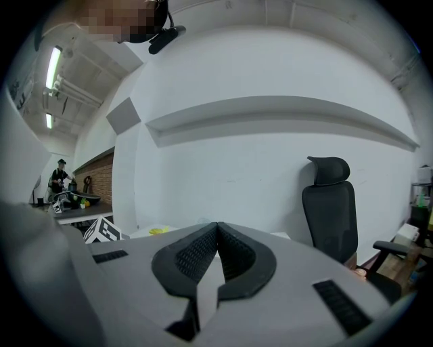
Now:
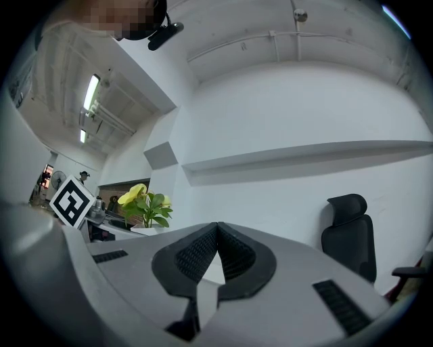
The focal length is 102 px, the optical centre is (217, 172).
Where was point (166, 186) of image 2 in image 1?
[129, 149]
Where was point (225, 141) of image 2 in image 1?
[193, 91]
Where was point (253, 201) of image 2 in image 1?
[225, 158]
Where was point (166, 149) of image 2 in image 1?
[128, 107]
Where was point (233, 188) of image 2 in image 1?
[202, 144]
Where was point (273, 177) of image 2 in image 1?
[248, 132]
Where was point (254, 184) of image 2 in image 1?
[226, 139]
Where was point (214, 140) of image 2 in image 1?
[182, 92]
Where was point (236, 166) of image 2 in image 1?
[207, 121]
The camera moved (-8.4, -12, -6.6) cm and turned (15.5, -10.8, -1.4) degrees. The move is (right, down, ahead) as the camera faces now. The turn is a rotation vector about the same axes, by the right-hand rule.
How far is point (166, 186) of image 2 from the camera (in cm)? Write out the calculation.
In image 1: (129, 149)
Lens distortion: too large to triangulate
Depth ≈ 79.9 cm
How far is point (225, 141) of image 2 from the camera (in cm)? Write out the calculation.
In image 1: (193, 91)
Lens distortion: too large to triangulate
Depth ≈ 74.4 cm
